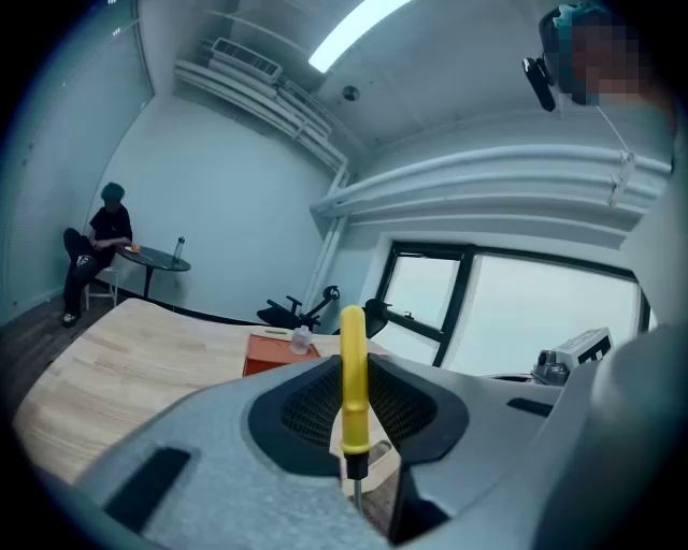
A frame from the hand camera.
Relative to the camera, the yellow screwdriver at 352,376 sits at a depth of 0.1 metres.
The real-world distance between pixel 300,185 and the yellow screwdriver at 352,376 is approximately 2.7 metres.
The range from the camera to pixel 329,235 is 2.3 metres.
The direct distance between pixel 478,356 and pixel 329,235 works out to 2.2 metres.
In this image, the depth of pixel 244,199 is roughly 1.8 metres.
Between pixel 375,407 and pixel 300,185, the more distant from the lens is pixel 300,185.
